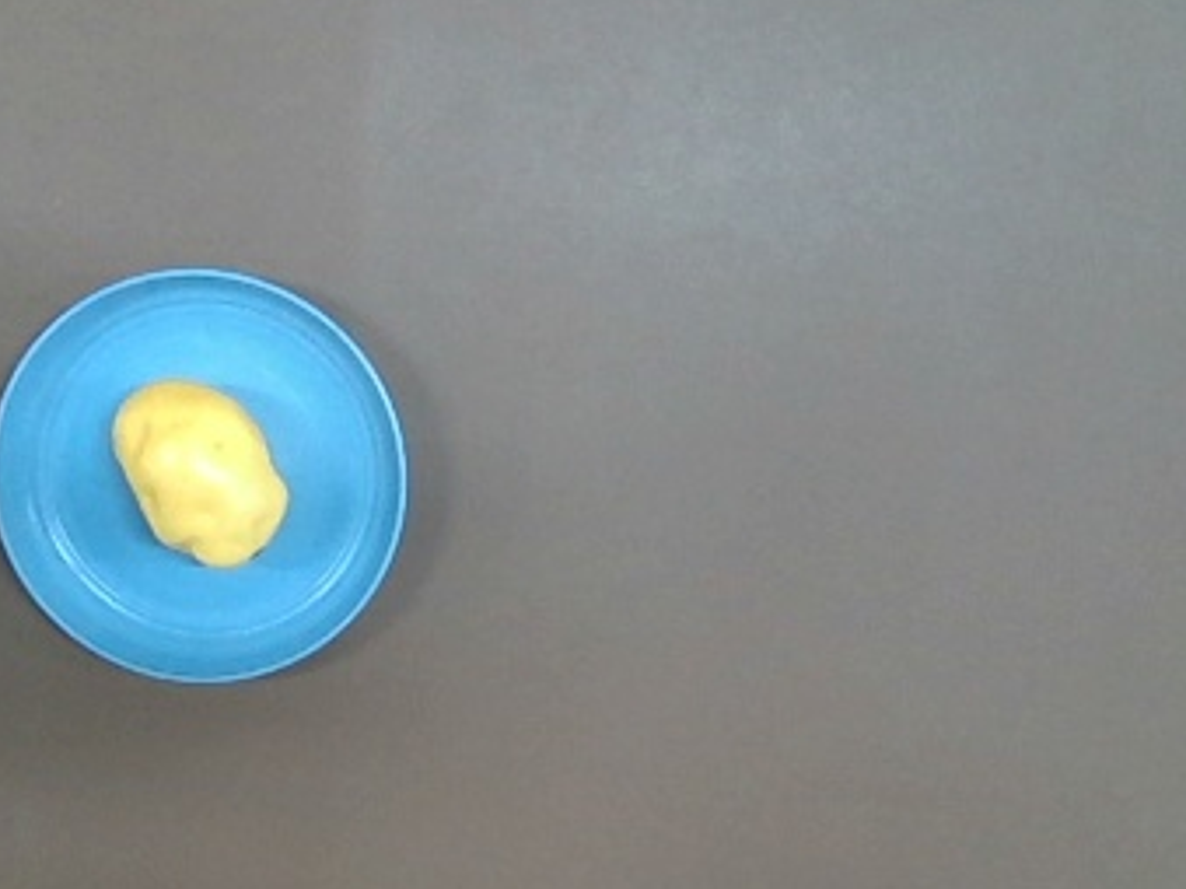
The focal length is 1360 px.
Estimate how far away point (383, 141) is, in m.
0.64
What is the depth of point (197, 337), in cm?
64.6
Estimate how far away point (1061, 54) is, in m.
0.63
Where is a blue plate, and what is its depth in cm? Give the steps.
Position in the image: (148, 607)
Endpoints: (197, 271), (197, 680)
Span in the image = 680 − 271 = 409 px
True span ≈ 19.7 cm
Distance = focal length × true span ÷ span in the image = 1360 × 19.7 ÷ 409 = 65.5 cm
